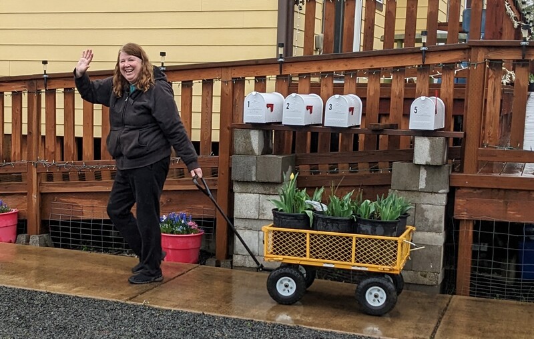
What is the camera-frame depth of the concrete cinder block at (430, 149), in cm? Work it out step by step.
Edges: (413, 150), (447, 150)
Physical size across the view ≈ 25.0 cm
Apparent size = 447 - 413 = 34 px
Focal length ≈ 680 px
Depth = focal length · physical size / apparent size = 680 · 25.0 / 34 = 500.0 cm
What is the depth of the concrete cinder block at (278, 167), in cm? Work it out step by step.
Edges: (256, 168), (295, 168)
Physical size across the view ≈ 31.0 cm
Apparent size = 295 - 256 = 39 px
Depth = focal length · physical size / apparent size = 680 · 31.0 / 39 = 540.5 cm
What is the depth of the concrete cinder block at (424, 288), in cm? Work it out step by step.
Edges: (404, 289), (444, 289)
Physical size across the view ≈ 30.0 cm
Apparent size = 444 - 404 = 40 px
Depth = focal length · physical size / apparent size = 680 · 30.0 / 40 = 510.0 cm
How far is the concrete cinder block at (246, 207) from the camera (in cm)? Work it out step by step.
Edges: (246, 193), (246, 218)
Physical size across the view ≈ 20.8 cm
Apparent size = 218 - 193 = 25 px
Depth = focal length · physical size / apparent size = 680 · 20.8 / 25 = 565.8 cm
